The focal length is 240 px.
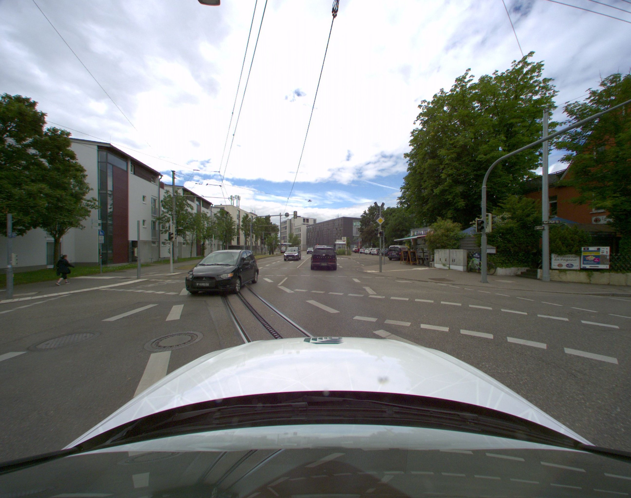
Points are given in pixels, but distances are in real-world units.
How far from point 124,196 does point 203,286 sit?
75.5 ft

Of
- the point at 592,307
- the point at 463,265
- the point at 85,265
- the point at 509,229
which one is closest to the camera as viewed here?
the point at 592,307

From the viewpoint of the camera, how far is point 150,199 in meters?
28.0

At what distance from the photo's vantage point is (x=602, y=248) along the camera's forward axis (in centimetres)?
1109

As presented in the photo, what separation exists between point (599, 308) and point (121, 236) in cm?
3207

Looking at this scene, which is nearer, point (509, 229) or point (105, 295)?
point (105, 295)

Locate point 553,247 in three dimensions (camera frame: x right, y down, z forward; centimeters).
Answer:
(1187, 0, 1198)

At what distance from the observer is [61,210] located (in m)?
13.3

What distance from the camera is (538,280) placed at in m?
12.1

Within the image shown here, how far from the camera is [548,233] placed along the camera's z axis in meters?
11.8

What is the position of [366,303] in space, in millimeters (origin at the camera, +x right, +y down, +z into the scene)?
(1316, 1544, 6604)

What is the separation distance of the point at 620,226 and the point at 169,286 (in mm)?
21396

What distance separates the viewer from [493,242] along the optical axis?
13550 millimetres

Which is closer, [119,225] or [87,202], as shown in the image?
[87,202]

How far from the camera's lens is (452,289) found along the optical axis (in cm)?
941

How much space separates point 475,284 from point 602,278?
20.5 ft

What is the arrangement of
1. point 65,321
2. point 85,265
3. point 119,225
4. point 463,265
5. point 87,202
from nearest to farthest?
point 65,321 → point 463,265 → point 87,202 → point 85,265 → point 119,225

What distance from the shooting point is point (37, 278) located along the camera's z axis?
46.7 ft

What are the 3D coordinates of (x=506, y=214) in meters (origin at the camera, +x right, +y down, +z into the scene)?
(10.74, -1.90, 13.61)

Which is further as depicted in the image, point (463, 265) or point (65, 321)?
point (463, 265)

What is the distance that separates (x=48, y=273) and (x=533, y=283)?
29.1 meters

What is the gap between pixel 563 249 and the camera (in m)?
11.6

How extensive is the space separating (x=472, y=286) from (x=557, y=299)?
114 inches
